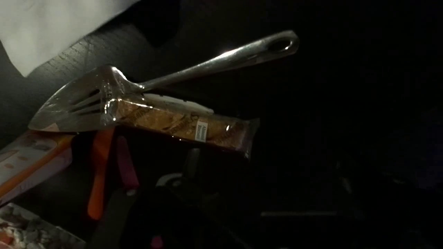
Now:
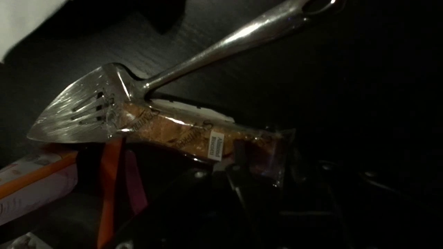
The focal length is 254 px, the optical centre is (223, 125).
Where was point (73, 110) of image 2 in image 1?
[72, 104]
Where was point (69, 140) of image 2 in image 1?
[69, 130]
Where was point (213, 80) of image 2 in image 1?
[199, 88]
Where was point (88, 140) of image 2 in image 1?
[86, 129]
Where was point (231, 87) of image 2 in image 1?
[213, 95]
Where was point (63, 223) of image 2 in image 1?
[49, 194]
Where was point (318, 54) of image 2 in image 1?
[277, 79]
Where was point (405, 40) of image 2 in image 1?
[331, 78]
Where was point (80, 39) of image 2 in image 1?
hidden
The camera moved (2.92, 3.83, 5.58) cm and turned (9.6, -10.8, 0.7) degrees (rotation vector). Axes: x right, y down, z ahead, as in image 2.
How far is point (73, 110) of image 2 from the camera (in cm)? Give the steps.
Same point in image 1: (72, 104)
Lens distortion: small
With the camera's turn undone = (72, 104) rotated by (-9.6, 10.8, -0.7) degrees = (131, 148)
Disparity in x = 131 − 73 = 58 px
Pixels from centre = 131 − 223 = -92 px
Depth = (focal length × move right − pixels from centre × move ahead) / disparity = (254 × 2.92 − (-92) × 5.58) / 58 = (741.68 − (-513.36)) / 58 = 1255.04 / 58 = 21.6 cm
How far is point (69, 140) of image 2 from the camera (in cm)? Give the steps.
Same point in image 1: (69, 130)
Lens distortion: small
With the camera's turn undone = (69, 130) rotated by (-9.6, 10.8, -0.7) degrees = (127, 172)
Disparity in x = 127 − 69 = 58 px
Pixels from centre = 127 − 223 = -96 px
Depth = (focal length × move right − pixels from centre × move ahead) / disparity = (254 × 2.92 − (-96) × 5.58) / 58 = (741.68 − (-535.68)) / 58 = 1277.36 / 58 = 22.0 cm
